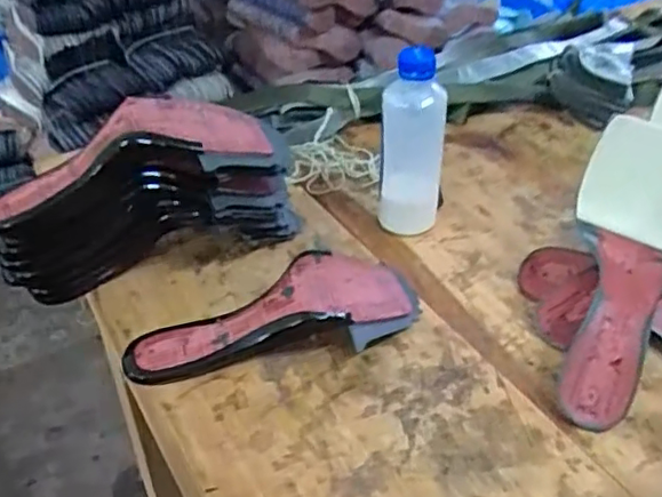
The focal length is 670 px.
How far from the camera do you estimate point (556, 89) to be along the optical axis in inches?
33.70

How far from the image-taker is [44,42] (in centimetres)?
176.7

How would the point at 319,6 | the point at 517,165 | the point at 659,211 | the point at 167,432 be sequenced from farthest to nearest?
1. the point at 319,6
2. the point at 517,165
3. the point at 659,211
4. the point at 167,432

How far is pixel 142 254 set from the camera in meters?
0.62

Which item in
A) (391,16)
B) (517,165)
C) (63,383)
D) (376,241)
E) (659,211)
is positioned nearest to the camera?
(659,211)

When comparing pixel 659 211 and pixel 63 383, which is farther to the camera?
pixel 63 383

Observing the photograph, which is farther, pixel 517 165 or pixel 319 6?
pixel 319 6

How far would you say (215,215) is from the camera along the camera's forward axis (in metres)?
0.57

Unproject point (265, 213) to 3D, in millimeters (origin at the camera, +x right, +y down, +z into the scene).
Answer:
(-58, -32, 602)

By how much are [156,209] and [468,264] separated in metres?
0.29

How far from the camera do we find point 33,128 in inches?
72.32

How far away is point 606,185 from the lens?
543 mm

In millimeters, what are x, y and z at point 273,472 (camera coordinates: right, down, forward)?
(-38, 150, 452)

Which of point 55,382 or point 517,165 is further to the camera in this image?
point 55,382

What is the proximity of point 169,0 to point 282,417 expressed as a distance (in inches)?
64.88

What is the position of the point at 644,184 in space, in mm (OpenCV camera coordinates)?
(252, -51, 535)

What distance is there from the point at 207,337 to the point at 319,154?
309 mm

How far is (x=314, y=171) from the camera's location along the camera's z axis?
74.3 cm

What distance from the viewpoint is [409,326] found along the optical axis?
56.1cm

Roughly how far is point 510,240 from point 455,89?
0.26m

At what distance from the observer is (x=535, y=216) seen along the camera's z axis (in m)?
0.69

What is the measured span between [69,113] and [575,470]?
1.63 metres

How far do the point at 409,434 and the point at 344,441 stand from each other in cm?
4.7
